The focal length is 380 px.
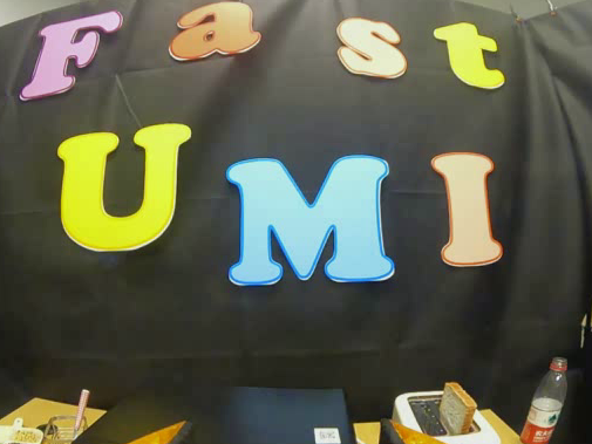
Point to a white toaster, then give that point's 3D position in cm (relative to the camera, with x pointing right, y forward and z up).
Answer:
[444, 419], at (21.2, 42.7, -31.0)

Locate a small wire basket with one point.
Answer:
[66, 438]

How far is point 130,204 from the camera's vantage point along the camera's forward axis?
28.59 inches

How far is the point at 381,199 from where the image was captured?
2.553 feet

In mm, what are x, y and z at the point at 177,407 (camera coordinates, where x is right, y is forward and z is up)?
(-163, 435, -282)

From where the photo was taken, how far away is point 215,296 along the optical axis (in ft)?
2.370

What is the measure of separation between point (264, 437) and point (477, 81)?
98.4 centimetres

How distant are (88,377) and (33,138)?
0.649 m

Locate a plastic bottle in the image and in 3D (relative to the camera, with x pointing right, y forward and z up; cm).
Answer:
[542, 408], at (40.1, 43.5, -32.5)

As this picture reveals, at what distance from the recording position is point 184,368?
69.5cm

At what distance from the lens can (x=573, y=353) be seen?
26.22 inches

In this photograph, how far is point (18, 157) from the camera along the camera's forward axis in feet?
2.316

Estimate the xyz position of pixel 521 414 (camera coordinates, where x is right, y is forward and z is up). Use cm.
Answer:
(56.5, 69.0, -52.1)

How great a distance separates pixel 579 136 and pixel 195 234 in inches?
36.73

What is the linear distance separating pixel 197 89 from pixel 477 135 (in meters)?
0.651

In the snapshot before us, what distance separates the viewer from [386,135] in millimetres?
800

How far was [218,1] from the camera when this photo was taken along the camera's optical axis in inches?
32.21
